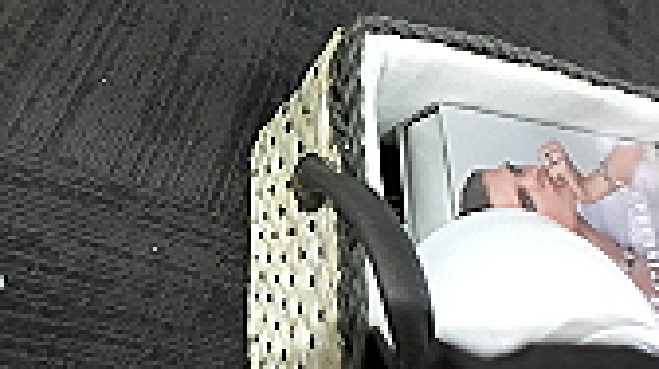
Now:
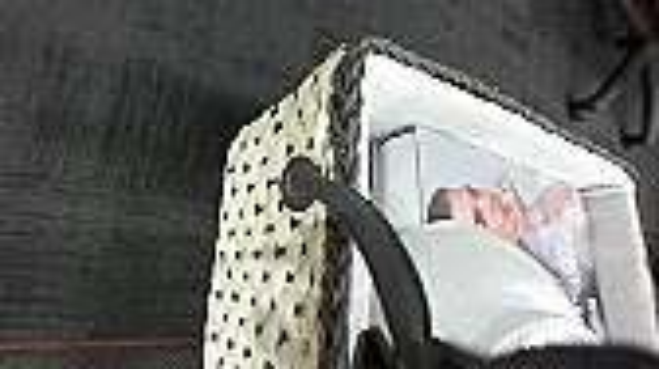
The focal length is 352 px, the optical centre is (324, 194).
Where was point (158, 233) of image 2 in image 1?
hidden
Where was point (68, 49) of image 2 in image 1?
[200, 30]
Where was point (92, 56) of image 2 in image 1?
[224, 44]
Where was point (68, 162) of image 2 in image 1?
[170, 176]
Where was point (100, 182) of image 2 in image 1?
[206, 212]
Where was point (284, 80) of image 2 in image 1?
hidden
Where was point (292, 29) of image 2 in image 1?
hidden
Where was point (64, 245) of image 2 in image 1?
[139, 303]
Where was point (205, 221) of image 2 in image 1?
hidden
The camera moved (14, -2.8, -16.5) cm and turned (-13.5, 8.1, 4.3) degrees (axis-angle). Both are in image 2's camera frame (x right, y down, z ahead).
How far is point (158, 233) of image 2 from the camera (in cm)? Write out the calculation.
In image 1: hidden, so can't triangulate
Depth by eye ≈ 46.3 cm
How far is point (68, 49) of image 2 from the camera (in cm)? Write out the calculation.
In image 1: (200, 30)
Lens distortion: small
With the camera's turn undone = (200, 30) rotated by (13.5, -8.1, -4.3) degrees = (96, -89)
Parallax in y = -89 − 49 = -138 px
Pixels from centre = -89 − 194 = -283 px
Depth = (focal length × move down − pixels from centre × move ahead) ÷ parallax = (352 × (-2.8) − (-283) × (-16.5)) ÷ (-138) = (-985.6 − 4669.5) ÷ (-138) = -5655.1 ÷ (-138) = 41.0 cm
